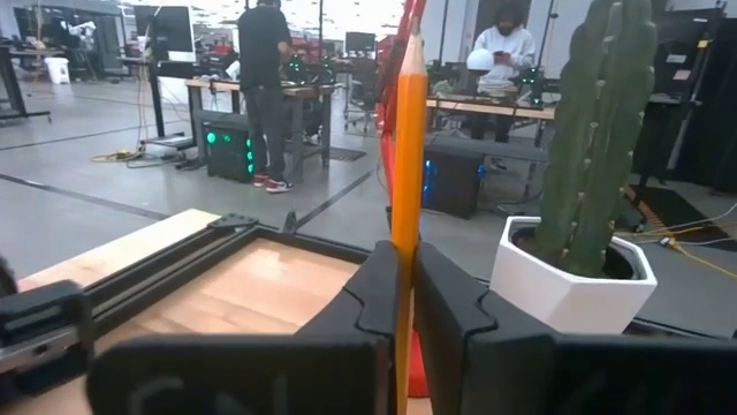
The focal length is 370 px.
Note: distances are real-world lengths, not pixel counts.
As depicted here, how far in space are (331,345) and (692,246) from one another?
149.77 inches

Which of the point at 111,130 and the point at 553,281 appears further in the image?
the point at 111,130

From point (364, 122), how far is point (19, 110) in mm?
4346

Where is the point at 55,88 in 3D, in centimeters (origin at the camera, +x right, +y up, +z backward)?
(-404.1, 151.7, -479.8)

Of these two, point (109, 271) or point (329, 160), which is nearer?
point (109, 271)

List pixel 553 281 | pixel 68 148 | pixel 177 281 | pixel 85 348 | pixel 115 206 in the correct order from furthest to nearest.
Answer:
pixel 68 148 → pixel 115 206 → pixel 177 281 → pixel 553 281 → pixel 85 348

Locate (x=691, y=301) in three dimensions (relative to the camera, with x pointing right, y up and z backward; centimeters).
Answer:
(190.2, -56.4, -217.2)

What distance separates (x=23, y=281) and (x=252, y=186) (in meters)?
2.958

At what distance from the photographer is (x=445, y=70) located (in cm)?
352.8

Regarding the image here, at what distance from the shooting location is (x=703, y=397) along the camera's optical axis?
1.38 inches

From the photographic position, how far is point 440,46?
12.990ft

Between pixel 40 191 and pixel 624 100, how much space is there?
147.70 inches

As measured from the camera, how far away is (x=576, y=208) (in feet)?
1.084

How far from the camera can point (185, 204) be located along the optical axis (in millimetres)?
2852

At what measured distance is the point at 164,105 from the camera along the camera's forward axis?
4376 mm

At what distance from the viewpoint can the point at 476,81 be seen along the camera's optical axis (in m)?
3.362

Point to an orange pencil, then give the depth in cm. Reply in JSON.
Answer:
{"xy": [405, 138], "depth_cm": 10.5}

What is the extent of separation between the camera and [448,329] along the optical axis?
0.225ft
